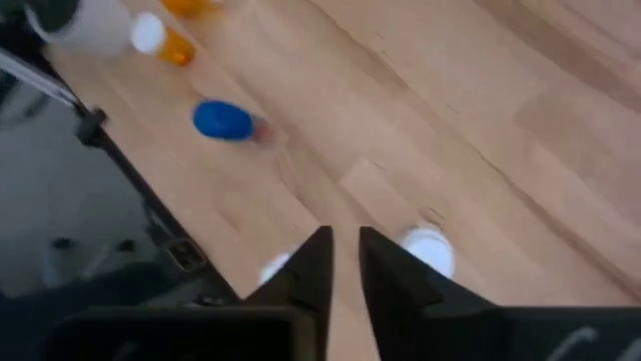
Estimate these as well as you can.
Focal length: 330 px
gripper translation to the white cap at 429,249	Right by 8 cm, down by 9 cm and forward by 14 cm
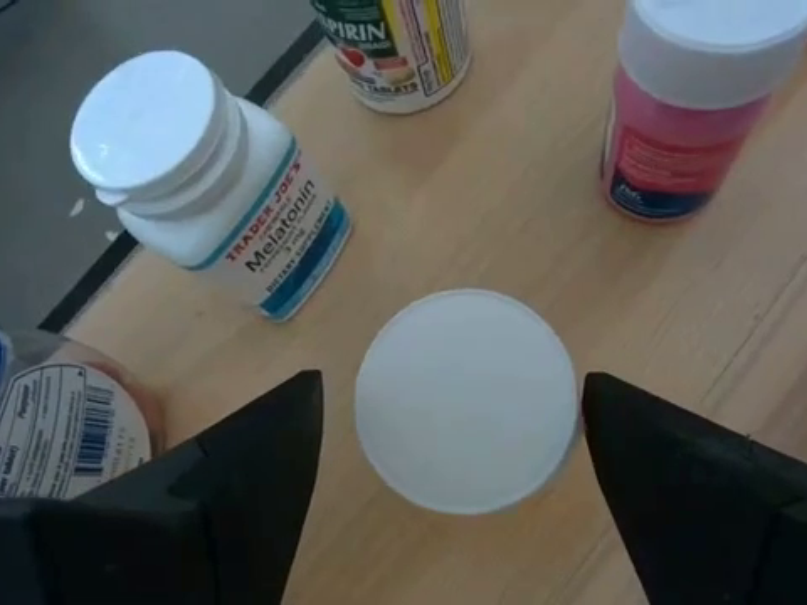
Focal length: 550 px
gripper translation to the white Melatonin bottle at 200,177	Left by 6 cm, up by 4 cm and forward by 3 cm
